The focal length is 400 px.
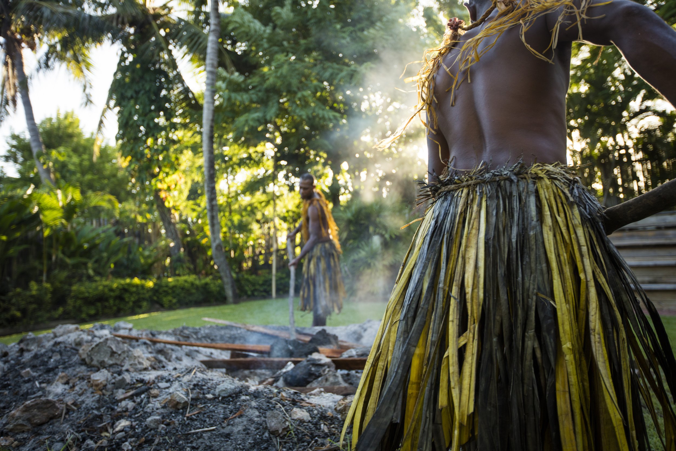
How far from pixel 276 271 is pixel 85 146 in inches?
588

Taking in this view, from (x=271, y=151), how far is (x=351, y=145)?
250 cm

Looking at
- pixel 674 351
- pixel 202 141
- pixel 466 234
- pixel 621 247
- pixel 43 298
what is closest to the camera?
pixel 466 234

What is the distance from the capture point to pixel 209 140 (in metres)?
8.98

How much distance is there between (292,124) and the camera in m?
10.8

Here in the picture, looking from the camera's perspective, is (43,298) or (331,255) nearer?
(331,255)

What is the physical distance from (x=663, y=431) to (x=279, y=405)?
172 centimetres

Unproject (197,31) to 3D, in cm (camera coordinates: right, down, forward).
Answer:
(-365, -504, 1047)

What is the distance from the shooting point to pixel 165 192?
39.3ft

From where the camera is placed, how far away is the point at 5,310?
6777mm

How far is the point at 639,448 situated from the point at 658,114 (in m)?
7.54

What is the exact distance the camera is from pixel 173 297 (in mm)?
9281

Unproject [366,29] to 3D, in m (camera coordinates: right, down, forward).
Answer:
(0.66, -4.51, 9.27)

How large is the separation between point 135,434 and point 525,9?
87.6 inches

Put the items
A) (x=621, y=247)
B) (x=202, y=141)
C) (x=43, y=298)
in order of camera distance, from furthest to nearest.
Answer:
(x=202, y=141), (x=43, y=298), (x=621, y=247)

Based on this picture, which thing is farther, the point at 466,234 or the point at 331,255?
the point at 331,255

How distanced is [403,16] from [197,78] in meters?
5.91

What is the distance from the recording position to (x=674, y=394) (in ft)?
3.57

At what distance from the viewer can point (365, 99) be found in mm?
9727

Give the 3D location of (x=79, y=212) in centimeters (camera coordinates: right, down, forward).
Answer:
(-664, -34, 1034)

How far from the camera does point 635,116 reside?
22.4ft

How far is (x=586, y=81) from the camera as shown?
20.3 ft

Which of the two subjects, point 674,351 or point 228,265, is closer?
point 674,351
